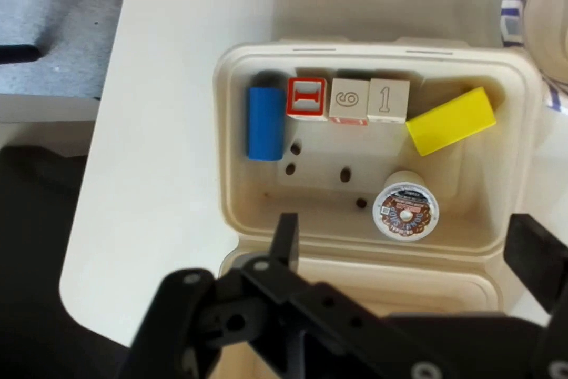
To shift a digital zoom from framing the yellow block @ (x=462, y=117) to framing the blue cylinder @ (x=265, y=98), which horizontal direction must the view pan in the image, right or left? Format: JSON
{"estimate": "left"}
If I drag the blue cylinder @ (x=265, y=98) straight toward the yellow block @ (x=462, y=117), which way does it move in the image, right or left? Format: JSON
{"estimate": "right"}
